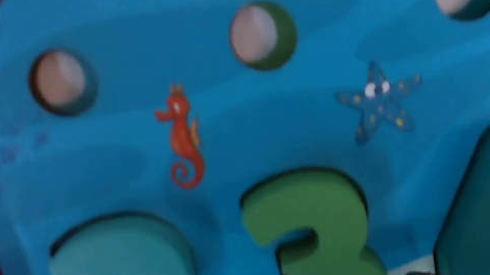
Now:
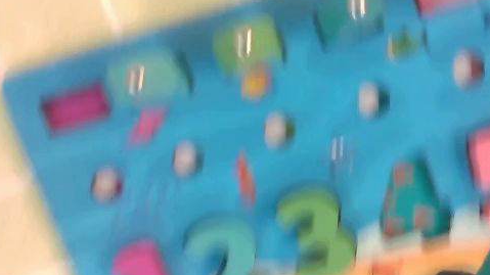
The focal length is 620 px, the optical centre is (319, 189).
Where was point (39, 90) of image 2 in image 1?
out of view
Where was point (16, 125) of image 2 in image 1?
out of view
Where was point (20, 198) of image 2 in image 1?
out of view
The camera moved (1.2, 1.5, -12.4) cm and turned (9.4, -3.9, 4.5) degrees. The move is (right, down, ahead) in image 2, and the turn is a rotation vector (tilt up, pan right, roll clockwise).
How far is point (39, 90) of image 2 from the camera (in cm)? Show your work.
Match in image 1: out of view, so can't triangulate
Depth ≈ 24.3 cm
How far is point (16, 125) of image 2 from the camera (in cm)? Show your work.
Match in image 1: out of view, so can't triangulate
Depth ≈ 24.5 cm
